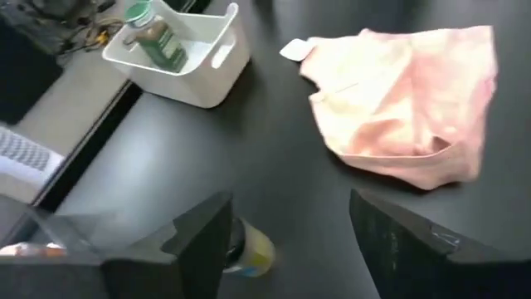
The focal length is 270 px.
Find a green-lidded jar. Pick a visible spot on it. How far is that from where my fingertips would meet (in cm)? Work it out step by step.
Where the fingertips would meet: pixel (292, 199), depth ≈ 11.0 cm
Green-lidded jar: pixel (155, 36), depth ≈ 39.7 cm
Ahead = object depth - fingertip depth = 39.7 - 11.0 = 28.7 cm
Right of the fingertips ≈ -17.7 cm
Down from the fingertips ≈ -19.0 cm
Straight-line distance = √(ahead² + right² + down²) = √(28.7² + (-17.7)² + (-19.0)²) = 38.7 cm
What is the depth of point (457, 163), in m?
0.231
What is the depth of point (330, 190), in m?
0.295
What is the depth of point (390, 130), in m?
0.278
